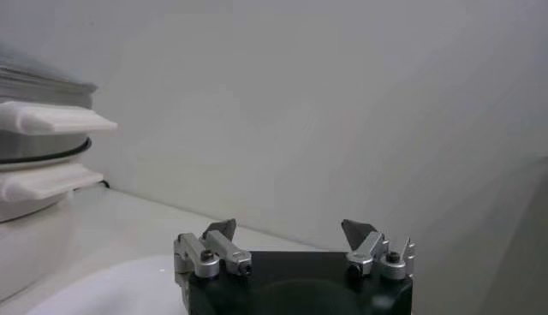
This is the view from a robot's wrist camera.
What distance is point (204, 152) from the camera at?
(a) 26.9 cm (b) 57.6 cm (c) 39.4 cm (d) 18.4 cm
(b)
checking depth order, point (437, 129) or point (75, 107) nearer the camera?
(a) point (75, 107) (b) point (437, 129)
(a)
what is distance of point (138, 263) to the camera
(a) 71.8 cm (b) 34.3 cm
(b)
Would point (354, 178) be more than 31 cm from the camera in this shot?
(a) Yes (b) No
(a)
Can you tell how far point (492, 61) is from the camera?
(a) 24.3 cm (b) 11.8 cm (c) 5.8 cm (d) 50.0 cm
(d)
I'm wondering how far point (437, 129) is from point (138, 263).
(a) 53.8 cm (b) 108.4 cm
(a)
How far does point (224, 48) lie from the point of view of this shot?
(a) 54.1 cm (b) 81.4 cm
(a)
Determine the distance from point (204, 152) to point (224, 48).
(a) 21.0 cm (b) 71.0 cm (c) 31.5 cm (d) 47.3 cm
(a)
